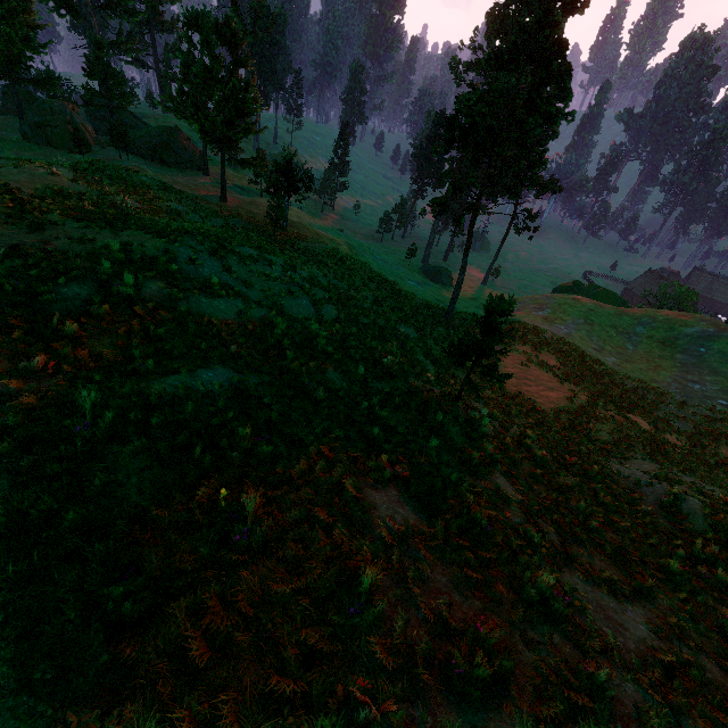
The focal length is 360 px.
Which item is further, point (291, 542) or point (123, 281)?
point (123, 281)

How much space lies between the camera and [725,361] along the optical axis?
34.4 meters

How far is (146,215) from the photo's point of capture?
18203mm

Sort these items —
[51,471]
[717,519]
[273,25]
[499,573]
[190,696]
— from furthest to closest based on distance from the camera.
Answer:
[273,25] > [717,519] > [499,573] > [51,471] > [190,696]

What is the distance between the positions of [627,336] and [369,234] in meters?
50.1

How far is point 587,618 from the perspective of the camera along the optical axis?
525 cm

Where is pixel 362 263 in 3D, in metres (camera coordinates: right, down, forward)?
(-0.16, -9.69, 35.03)

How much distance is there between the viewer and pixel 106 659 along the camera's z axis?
2779 mm

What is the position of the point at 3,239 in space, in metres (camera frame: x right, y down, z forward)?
(-9.53, -3.30, 9.63)

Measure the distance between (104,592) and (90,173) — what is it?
27.5 m

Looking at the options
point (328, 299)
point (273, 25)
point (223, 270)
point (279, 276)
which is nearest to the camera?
point (223, 270)

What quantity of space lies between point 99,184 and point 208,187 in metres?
20.8

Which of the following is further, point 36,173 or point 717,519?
point 36,173

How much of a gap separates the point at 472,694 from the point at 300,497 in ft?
8.91

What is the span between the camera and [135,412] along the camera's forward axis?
497 centimetres

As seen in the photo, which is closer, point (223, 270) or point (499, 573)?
point (499, 573)

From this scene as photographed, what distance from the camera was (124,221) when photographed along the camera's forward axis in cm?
1372

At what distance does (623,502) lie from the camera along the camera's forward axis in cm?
1089

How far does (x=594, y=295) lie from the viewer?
47969 mm

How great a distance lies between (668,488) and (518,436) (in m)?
4.75

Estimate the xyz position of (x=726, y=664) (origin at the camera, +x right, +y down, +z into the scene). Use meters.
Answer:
(5.64, 4.68, 5.66)

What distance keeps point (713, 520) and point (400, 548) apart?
10.6 meters

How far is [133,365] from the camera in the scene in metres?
6.34
